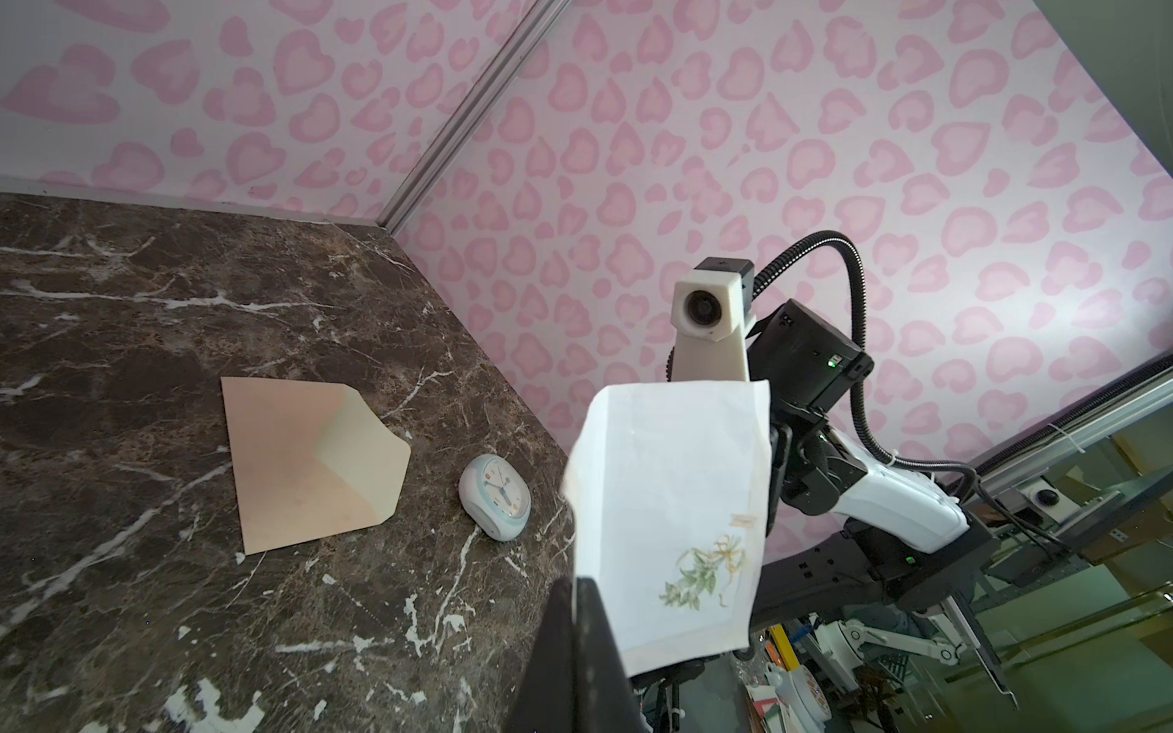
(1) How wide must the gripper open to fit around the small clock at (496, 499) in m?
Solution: 0.105 metres
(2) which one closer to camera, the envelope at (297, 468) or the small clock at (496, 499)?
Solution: the envelope
